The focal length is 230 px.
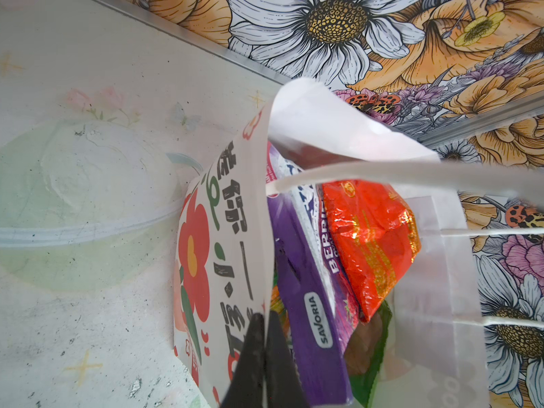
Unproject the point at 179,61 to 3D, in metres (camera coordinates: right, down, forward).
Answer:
(-0.148, -0.212, 0.355)

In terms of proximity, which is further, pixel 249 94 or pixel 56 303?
pixel 249 94

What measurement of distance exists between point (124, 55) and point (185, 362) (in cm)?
38.1

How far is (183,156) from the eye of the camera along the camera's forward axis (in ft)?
1.102

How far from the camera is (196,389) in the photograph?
11.84 inches

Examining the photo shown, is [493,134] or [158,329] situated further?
[493,134]

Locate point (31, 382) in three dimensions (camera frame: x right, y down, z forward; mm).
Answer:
(-237, 164, 223)

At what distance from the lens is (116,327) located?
0.869 feet

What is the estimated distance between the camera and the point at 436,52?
1.471ft

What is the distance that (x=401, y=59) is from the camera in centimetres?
46.4

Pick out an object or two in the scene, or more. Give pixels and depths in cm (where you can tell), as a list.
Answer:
- glossy purple pouch [303,283]
- crinkled orange-red foil packet [367,240]: 15.7 cm

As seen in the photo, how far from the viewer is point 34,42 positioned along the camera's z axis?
0.855ft

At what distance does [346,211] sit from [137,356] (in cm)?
29.0

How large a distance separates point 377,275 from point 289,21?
40.5cm

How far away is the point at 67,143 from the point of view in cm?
26.5

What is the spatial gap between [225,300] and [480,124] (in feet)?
2.858

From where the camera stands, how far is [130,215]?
0.289 m

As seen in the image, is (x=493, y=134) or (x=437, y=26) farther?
(x=493, y=134)
